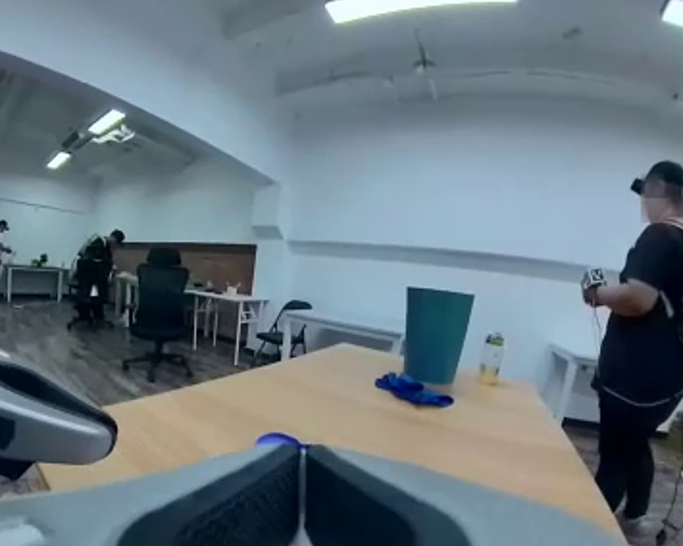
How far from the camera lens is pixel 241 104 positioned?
8.128 ft

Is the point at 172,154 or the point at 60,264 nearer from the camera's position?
the point at 172,154

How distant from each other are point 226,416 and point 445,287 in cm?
260.4

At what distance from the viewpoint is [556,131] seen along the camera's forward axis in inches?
92.24

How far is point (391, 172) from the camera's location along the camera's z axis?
2.92 meters

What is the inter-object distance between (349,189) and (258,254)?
1275 mm

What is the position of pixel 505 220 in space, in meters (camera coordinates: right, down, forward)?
(1.497, -0.496, 2.518)

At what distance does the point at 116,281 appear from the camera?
163.26 inches

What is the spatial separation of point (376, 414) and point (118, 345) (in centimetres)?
335.0

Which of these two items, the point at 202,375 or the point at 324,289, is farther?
the point at 324,289

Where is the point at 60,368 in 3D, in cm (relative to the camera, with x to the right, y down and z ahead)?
(-239.8, 78.3, 173.6)

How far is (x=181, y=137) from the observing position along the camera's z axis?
2102 mm

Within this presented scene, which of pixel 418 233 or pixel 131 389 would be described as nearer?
pixel 131 389

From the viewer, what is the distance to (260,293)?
10.718 feet

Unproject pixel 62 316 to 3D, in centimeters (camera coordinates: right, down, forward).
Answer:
(-419.8, 58.0, 319.9)

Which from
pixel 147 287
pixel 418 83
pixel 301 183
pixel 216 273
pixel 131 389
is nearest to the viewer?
pixel 131 389

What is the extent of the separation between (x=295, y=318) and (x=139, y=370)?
1.54 m

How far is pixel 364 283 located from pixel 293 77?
7.816 ft

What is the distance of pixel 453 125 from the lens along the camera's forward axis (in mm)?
2712

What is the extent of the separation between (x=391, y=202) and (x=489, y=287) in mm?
1244

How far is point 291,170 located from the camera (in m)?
3.31

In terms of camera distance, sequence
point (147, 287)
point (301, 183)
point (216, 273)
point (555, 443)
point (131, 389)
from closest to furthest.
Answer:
point (555, 443)
point (131, 389)
point (147, 287)
point (301, 183)
point (216, 273)

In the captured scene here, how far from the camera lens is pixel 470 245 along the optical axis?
2628mm
